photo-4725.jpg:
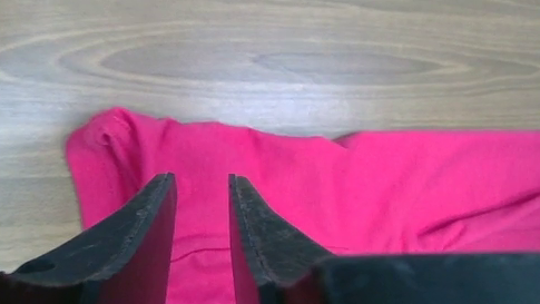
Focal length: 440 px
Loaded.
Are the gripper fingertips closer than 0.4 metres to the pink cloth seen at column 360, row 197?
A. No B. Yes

B.

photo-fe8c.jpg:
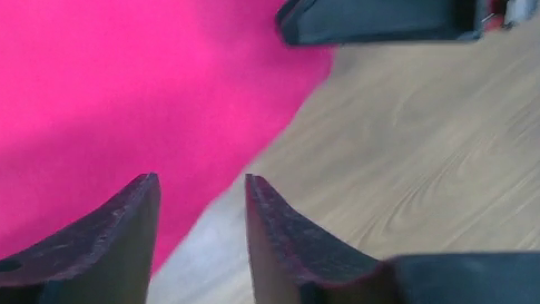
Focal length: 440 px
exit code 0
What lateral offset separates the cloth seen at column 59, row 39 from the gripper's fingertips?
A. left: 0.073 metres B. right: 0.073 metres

A.

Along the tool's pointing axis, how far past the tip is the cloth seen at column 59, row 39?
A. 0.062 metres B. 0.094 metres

B.

